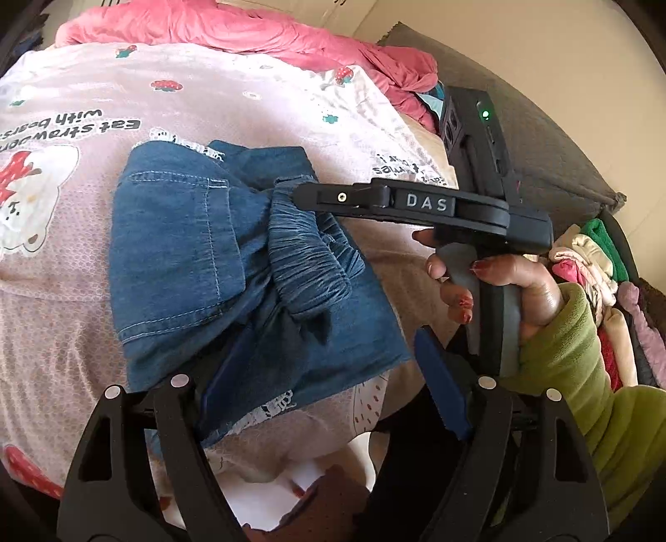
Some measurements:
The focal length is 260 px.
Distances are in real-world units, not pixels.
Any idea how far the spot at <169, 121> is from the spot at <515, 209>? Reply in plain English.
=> The distance is about 34 cm.
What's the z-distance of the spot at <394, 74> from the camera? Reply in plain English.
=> Roughly 90 cm.
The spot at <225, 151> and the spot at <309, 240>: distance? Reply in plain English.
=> The distance is about 13 cm.
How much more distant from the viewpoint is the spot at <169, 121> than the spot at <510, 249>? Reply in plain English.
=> 6 cm, approximately.
